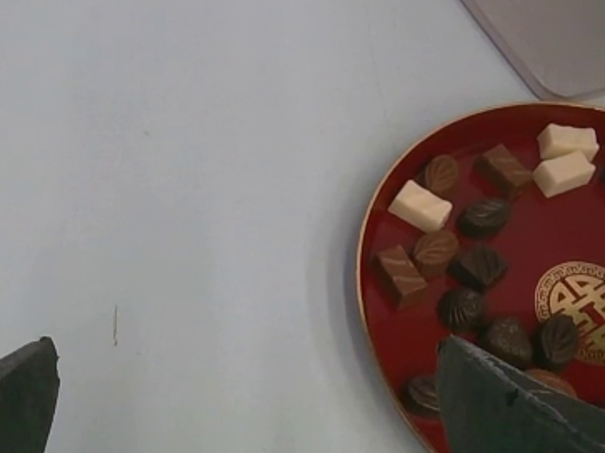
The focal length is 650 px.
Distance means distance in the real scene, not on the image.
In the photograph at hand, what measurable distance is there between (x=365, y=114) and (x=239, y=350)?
20.7cm

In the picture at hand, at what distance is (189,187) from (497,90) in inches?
9.84

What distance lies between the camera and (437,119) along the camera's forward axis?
0.492m

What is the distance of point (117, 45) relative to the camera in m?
0.499

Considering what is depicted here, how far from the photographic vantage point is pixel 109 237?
0.406m

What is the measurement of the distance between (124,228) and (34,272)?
0.062 metres

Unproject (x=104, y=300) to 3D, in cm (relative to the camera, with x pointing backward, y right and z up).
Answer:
(-38.2, -11.9, -4.5)

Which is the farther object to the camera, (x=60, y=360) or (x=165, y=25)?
(x=165, y=25)

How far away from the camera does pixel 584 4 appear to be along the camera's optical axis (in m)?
0.582

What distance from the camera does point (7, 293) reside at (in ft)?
1.235

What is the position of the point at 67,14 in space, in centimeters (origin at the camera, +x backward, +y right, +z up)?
(-51.3, -18.5, 16.7)

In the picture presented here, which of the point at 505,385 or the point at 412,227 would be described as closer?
the point at 505,385

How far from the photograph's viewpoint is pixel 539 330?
39.1 centimetres

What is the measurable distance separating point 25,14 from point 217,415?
0.357 m

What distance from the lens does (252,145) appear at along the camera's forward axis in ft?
1.508

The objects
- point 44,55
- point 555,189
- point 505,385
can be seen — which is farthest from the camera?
point 44,55

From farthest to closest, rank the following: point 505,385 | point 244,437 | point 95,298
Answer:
point 95,298
point 244,437
point 505,385

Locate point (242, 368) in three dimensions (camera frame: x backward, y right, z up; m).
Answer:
(-0.369, -0.035, -0.082)

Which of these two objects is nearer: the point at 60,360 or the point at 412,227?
the point at 60,360

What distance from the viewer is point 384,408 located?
36.6 centimetres

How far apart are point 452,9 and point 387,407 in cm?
35.1

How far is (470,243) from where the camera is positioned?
429 mm

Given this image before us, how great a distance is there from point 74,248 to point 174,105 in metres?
0.134
